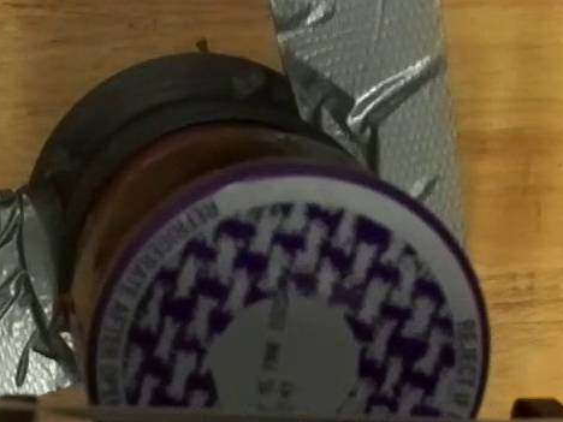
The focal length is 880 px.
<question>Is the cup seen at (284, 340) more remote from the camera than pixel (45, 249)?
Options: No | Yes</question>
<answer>No</answer>
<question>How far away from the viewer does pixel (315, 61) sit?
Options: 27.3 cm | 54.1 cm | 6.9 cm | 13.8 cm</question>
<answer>27.3 cm</answer>
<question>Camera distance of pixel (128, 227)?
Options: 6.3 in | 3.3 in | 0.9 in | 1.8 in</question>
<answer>6.3 in</answer>
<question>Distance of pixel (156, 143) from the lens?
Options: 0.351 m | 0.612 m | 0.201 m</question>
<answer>0.201 m</answer>
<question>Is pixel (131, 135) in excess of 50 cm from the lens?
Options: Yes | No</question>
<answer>No</answer>
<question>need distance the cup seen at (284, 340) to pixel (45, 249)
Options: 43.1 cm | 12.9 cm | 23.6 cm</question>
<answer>12.9 cm</answer>
